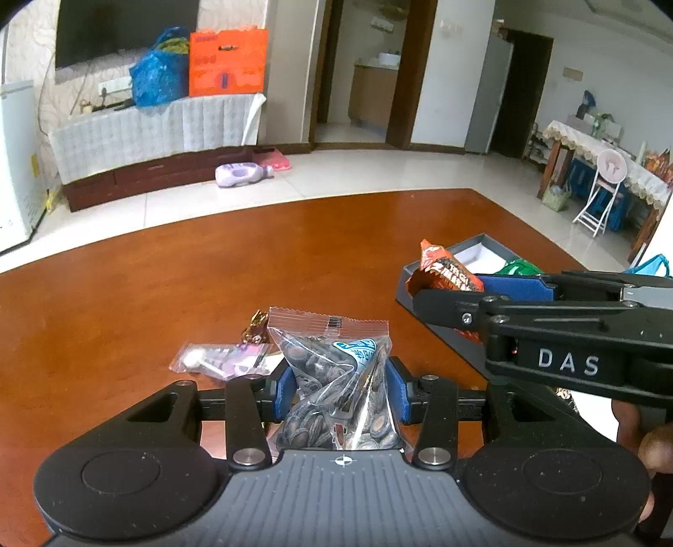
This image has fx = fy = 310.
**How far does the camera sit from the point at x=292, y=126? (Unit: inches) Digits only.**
80.1

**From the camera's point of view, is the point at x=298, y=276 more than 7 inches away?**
yep

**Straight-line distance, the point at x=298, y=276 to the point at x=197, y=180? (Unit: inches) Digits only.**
62.8

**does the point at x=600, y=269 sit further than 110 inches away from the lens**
nope

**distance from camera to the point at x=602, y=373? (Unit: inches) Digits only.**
2.7

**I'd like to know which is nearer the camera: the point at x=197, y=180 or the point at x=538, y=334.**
point at x=538, y=334

